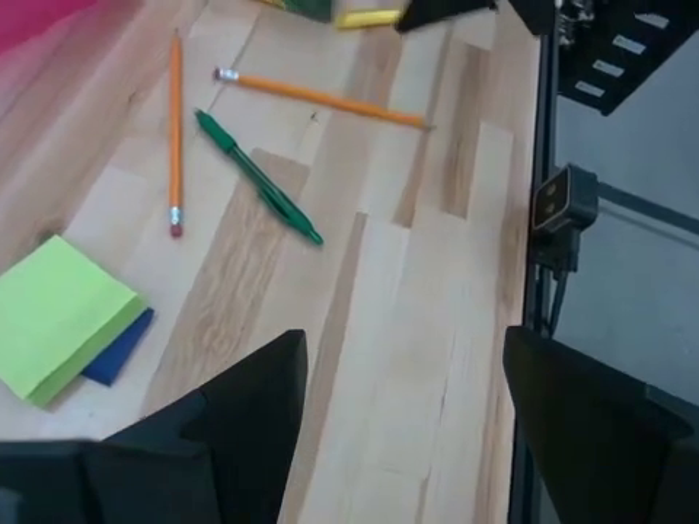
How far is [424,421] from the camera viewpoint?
307mm

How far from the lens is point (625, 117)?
185.1 centimetres

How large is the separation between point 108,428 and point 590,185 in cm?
36.6

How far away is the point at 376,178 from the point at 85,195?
212 mm

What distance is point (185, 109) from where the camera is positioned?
0.371m

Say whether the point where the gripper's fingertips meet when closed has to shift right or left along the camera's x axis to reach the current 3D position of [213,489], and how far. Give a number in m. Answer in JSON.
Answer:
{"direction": "left", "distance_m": 0.029}

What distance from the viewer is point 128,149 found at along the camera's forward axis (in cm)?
34.6

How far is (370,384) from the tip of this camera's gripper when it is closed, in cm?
21.0

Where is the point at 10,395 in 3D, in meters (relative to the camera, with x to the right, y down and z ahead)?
(-0.188, 0.074, 0.263)

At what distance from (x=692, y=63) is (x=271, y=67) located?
99.47 inches

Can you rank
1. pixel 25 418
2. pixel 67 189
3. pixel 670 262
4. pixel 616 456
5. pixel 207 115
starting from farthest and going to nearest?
pixel 670 262 → pixel 207 115 → pixel 67 189 → pixel 25 418 → pixel 616 456

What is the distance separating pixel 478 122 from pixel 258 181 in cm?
21.8

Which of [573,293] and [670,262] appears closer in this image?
[573,293]

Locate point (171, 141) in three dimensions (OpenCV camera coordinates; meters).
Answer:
(-0.133, -0.089, 0.354)

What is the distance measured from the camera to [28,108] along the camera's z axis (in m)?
0.342

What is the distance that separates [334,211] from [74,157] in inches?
7.33

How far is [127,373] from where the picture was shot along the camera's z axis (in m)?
0.282

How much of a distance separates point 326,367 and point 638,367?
1390 millimetres

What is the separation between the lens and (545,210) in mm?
374

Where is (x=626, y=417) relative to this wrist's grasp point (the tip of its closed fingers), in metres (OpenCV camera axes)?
(0.026, 0.001, -0.046)

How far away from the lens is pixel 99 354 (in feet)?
0.912

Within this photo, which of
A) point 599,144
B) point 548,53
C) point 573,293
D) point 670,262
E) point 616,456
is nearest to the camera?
point 616,456

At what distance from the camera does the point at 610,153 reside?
5.691 ft

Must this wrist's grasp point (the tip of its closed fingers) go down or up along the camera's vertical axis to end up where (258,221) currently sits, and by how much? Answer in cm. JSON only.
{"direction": "up", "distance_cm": 4.9}

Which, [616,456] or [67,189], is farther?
[67,189]

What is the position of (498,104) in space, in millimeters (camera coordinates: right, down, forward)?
(145, -153, 455)

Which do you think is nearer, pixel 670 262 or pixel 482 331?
pixel 482 331
